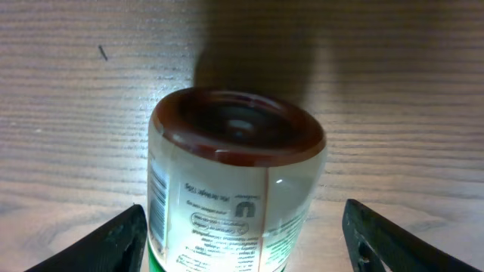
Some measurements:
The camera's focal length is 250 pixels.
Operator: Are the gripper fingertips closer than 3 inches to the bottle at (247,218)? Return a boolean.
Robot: true
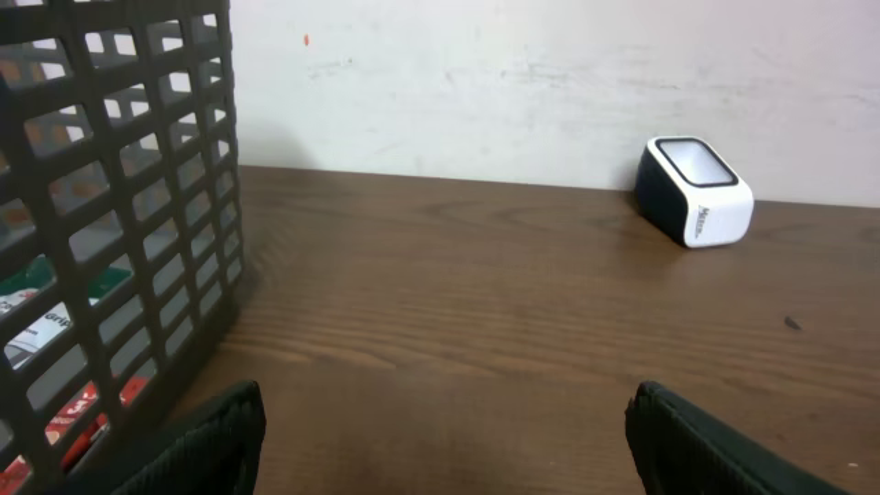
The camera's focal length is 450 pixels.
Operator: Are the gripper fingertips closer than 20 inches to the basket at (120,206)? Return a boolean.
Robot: true
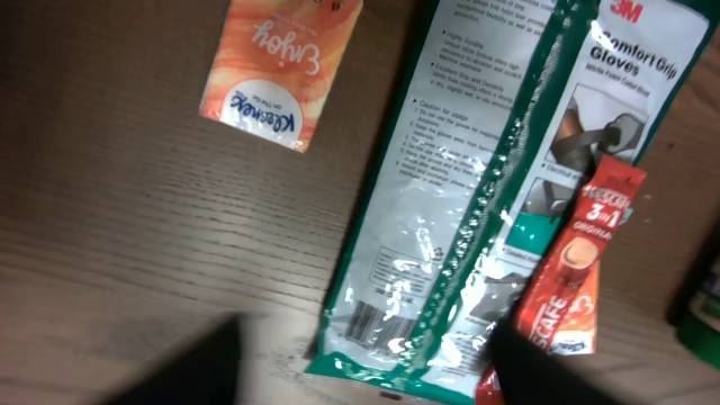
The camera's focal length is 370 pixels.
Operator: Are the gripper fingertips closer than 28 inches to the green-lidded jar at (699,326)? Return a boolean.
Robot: true
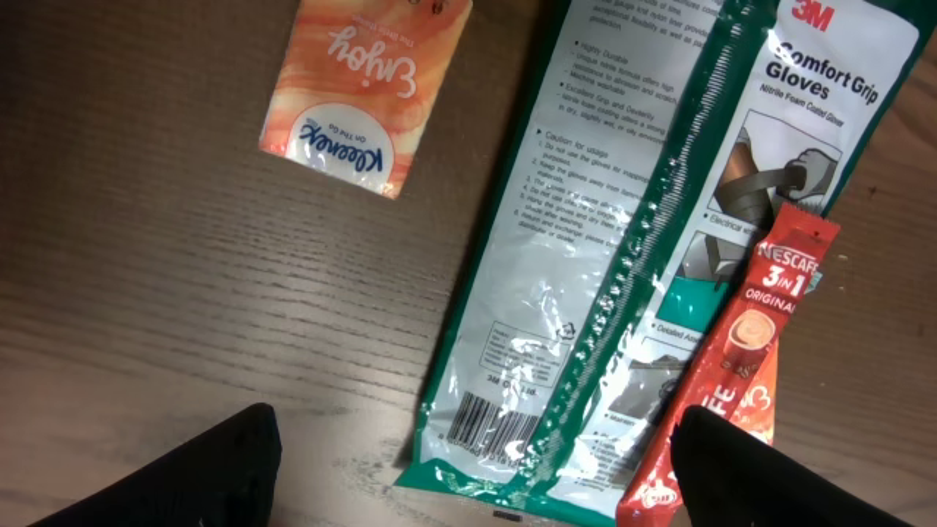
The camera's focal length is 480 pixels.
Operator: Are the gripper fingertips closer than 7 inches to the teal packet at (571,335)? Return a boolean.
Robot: true
